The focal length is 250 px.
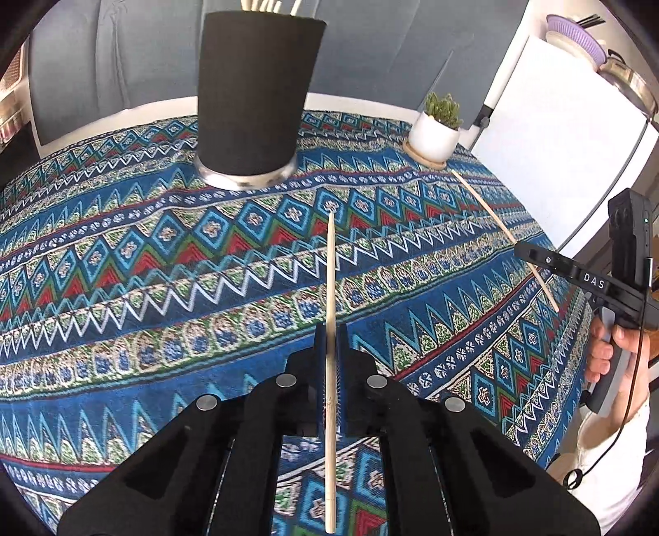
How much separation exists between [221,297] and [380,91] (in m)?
0.571

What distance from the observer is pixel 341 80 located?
1.406 feet

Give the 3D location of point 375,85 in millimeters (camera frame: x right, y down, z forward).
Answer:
(108, -415, 462)

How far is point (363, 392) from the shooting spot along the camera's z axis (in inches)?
3.03

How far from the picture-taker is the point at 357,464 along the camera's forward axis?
114 millimetres

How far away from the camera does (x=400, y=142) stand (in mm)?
390

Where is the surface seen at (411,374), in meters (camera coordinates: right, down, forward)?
(0.057, 0.072, 0.157)

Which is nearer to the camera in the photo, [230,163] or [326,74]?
[230,163]

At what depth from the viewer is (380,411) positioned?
6.9 cm

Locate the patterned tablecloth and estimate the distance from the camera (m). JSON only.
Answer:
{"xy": [165, 289], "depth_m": 0.148}

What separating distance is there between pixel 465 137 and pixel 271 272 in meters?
0.840

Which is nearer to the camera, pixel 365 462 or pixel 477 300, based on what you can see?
pixel 365 462

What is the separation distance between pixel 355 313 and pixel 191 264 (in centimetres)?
12.2

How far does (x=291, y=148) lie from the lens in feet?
0.766

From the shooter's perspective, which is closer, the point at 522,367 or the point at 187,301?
the point at 187,301

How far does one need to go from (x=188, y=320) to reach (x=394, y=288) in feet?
0.501

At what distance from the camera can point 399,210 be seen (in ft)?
0.865

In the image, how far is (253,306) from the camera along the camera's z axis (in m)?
0.159
